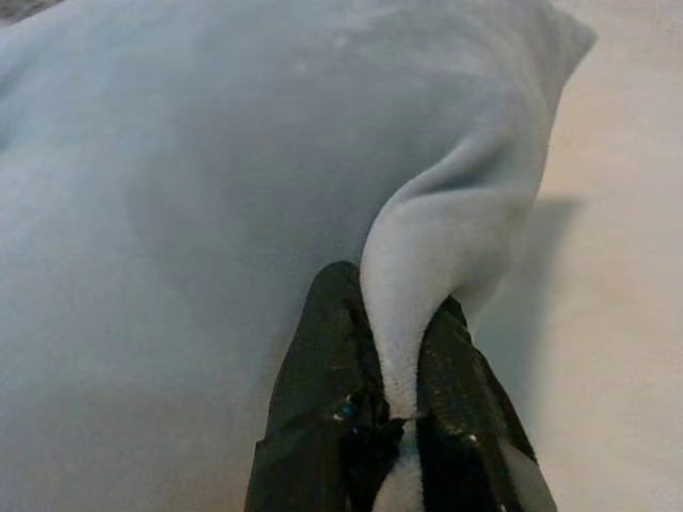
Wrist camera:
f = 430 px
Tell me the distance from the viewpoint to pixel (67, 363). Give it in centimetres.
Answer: Somewhere near 8.7 centimetres.
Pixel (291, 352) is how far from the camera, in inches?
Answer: Roughly 2.8 inches.
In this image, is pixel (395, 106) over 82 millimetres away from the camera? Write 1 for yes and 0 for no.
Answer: 1
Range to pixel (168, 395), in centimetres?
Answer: The depth is 8.6 centimetres.
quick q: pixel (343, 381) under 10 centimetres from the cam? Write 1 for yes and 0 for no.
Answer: 1
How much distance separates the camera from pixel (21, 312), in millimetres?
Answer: About 93 millimetres.
